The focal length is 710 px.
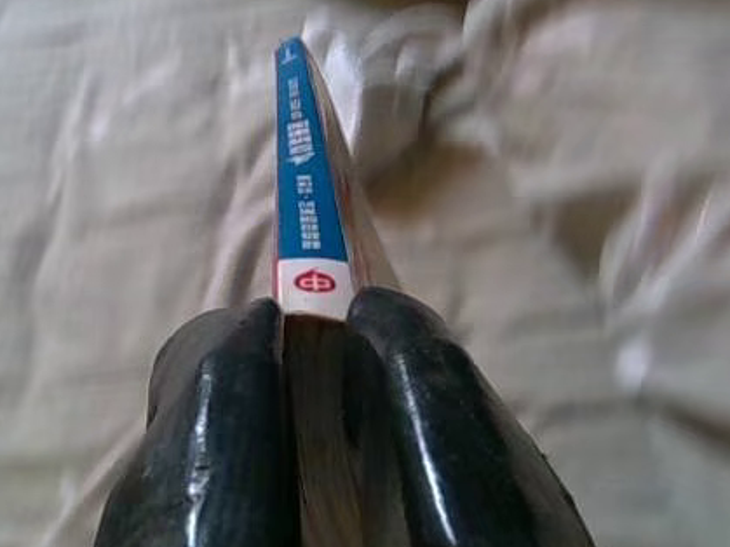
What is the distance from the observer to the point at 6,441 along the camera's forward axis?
39.9 centimetres

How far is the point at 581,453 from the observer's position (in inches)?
13.71

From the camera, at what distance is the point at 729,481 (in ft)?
0.896

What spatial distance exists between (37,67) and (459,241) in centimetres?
46.8

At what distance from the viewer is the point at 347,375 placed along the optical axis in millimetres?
88

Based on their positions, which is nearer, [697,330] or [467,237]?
[697,330]

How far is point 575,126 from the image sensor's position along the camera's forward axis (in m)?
0.398

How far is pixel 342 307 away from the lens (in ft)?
0.335

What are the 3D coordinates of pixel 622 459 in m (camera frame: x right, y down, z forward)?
(0.121, 0.088, 0.340)

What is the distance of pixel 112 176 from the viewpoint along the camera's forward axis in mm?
542

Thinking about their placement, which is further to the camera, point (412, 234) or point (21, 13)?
point (21, 13)

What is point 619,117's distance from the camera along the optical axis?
0.372 metres

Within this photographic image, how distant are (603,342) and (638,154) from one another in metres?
0.099

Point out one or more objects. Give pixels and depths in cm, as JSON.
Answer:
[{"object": "thin book", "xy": [310, 213], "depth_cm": 12.8}]

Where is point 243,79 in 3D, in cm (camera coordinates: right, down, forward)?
(-10.6, -16.7, 59.2)

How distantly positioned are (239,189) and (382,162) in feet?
0.361

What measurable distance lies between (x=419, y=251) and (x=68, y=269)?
251mm

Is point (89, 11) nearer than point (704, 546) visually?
No
